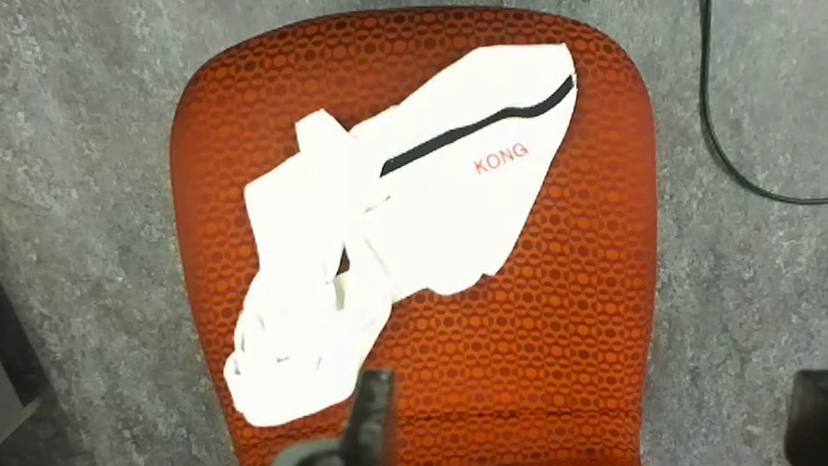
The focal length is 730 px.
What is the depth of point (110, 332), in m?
1.341
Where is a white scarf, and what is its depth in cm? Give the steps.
Position in the image: (416, 214)
Edges: (234, 332), (569, 53)
Size in the image = sqrt((569 - 234)^2 + (332 - 53)^2) = 436 px
Real size: about 43.9 cm
Depth = focal length * real size / size in the image = 730 * 43.9 / 436 = 73.5 cm
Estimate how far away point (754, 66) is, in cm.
116.2
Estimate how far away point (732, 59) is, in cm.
116.0
